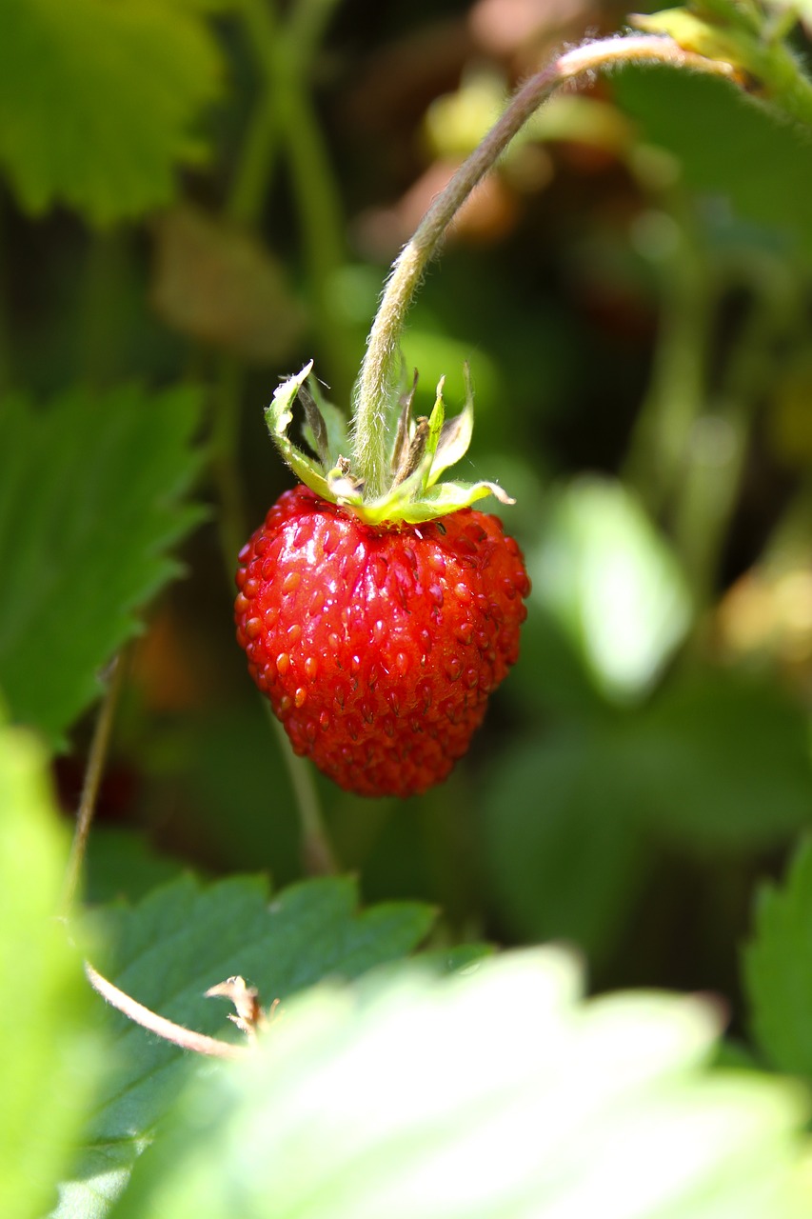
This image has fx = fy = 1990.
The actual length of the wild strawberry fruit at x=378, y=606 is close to 2.1 centimeters.
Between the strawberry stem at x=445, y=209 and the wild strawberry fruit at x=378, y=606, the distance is 1.9 centimeters.
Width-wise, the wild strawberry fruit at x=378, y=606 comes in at 1.4 centimeters.
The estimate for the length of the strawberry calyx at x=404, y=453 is 1.3 centimeters.
